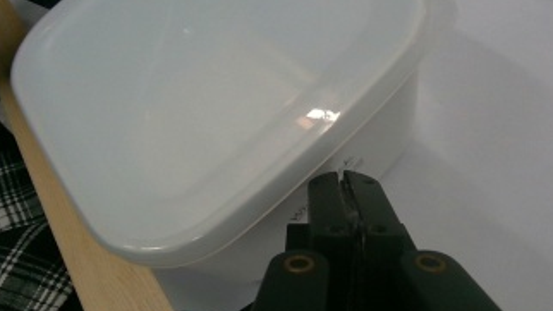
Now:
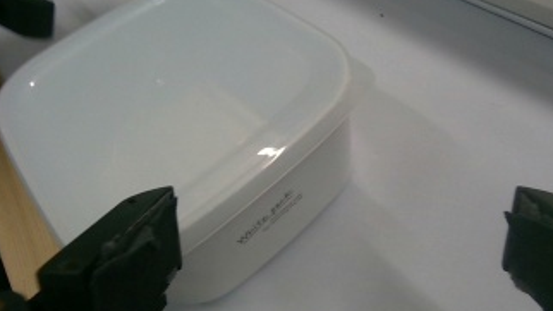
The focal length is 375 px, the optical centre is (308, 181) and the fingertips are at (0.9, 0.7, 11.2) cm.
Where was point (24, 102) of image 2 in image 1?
[43, 65]
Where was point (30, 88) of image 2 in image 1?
[47, 47]
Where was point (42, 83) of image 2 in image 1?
[59, 41]
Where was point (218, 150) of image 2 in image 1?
[263, 114]
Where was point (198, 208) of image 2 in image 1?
[246, 187]
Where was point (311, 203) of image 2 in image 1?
[373, 166]
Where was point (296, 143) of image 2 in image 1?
[358, 102]
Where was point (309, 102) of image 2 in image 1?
[373, 48]
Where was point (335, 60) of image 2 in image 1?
out of view
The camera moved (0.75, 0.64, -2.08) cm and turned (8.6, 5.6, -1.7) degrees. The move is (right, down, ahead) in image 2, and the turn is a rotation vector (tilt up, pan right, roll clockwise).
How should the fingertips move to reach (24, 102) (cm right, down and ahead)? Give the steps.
In image 1: (43, 65)
Lens distortion: small
Without the rotation = (43, 65) rotated by (-8.6, -5.6, 1.7) degrees = (-2, 109)
Disparity in x = -2 - 24 = -26 px
Pixels from centre = -2 - 308 = -310 px
Depth = (focal length * move right - pixels from centre * move ahead) / disparity = (375 * 0.75 - (-310) * (-2.08)) / (-26) = (281.25 - 644.8) / (-26) = -363.55 / (-26) = 14.0 cm
Right of the camera = (x - centre x) * depth / focal length = (24 - 308) * 14.0 / 375 = -10.6 cm
Down from the camera = (y - centre y) * depth / focal length = (102 - 181) * 14.0 / 375 = -2.9 cm
Offset = (right, down, depth) - fingertips = (-10.6, -2.9, 14.0) - (0.9, 0.7, 11.2) = (-11.5, -3.6, 2.8) cm
Between the fingers? no
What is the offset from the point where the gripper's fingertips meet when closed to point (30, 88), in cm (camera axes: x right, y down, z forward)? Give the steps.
In image 1: (47, 47)
Lens distortion: small
Without the rotation = (47, 47) rotated by (-8.6, -5.6, 1.7) degrees = (6, 92)
Disparity in x = 6 - 30 = -24 px
Pixels from centre = 6 - 308 = -302 px
Depth = (focal length * move right - pixels from centre * move ahead) / disparity = (375 * 0.75 - (-302) * (-2.08)) / (-24) = (281.25 - 628.16) / (-24) = -346.91 / (-24) = 14.5 cm
Right of the camera ≈ -10.9 cm
Down from the camera ≈ -3.7 cm
Offset = (right, down, depth) - fingertips = (-10.9, -3.7, 14.5) - (0.9, 0.7, 11.2) = (-11.8, -4.4, 3.3) cm
Between the fingers? no
